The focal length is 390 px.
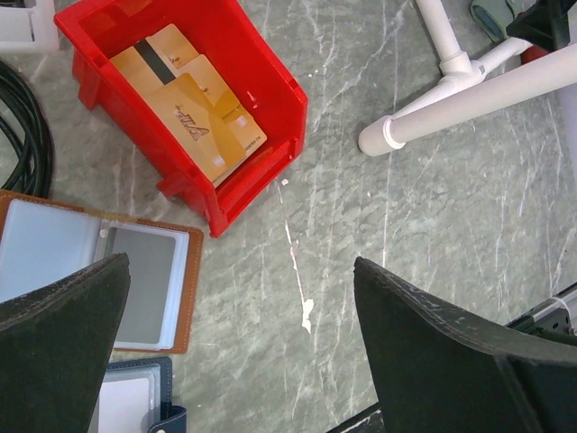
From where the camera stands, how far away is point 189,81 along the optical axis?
325 millimetres

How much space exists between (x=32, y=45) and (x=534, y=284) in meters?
0.693

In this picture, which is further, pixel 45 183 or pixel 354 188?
pixel 354 188

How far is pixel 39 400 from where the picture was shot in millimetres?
83

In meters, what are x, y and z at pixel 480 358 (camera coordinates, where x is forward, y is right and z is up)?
(0.069, 0.032, -0.024)

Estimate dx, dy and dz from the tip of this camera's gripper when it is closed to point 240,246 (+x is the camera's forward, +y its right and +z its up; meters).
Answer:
(0.209, -0.026, -0.009)

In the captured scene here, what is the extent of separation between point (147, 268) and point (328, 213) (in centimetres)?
19.7

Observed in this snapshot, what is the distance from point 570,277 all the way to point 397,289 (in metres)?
0.717

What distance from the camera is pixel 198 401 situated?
12.80 inches

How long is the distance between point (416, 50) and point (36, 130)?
1.475 ft

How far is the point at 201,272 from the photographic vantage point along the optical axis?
0.335 meters

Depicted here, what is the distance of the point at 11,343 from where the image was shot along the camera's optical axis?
0.073 meters

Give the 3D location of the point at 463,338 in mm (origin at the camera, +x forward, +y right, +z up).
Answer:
(77, 33, -23)

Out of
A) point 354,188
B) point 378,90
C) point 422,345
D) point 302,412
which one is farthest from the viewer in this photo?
point 378,90

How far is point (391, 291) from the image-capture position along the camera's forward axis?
11.1 cm

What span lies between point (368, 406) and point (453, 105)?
12.41 inches

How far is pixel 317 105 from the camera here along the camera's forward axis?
0.419 metres

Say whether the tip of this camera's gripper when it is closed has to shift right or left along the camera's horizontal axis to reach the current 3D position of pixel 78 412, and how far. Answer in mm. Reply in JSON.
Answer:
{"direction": "left", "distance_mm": 40}

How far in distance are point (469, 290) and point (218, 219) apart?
1.269 feet

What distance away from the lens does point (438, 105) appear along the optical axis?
362 mm

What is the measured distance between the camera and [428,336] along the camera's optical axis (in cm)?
8.8

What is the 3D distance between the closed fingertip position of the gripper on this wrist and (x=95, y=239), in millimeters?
185

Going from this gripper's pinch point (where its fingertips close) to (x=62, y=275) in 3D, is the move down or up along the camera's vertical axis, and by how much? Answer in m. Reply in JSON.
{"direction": "down", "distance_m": 0.024}

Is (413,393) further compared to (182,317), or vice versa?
(182,317)

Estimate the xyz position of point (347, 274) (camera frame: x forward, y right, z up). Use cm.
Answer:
(42.3, 6.2, -6.2)

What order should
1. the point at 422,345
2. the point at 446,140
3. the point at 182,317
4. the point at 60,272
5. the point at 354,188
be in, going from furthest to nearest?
the point at 446,140 > the point at 354,188 > the point at 182,317 > the point at 60,272 > the point at 422,345

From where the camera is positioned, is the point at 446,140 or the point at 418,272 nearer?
the point at 418,272
